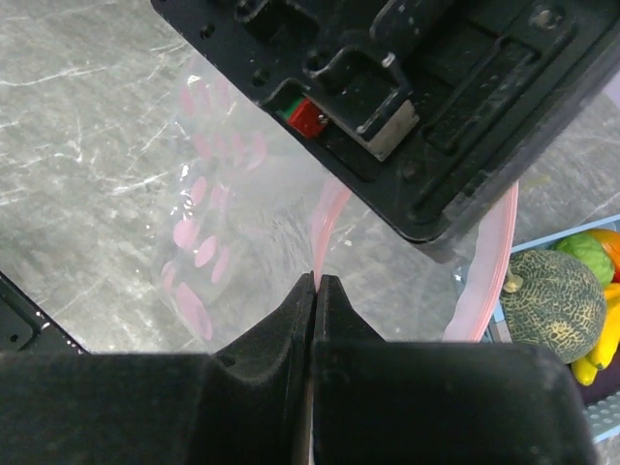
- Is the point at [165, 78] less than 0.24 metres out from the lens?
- No.
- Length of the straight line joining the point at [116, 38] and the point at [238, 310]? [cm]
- My estimate is 31.6 centimetres.
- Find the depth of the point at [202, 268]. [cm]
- 43.5 centimetres from the camera.
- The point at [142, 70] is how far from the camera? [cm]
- About 45.7 centimetres.
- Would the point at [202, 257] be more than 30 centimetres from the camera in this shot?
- Yes.
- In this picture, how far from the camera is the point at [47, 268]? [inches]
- The depth is 16.0 inches.
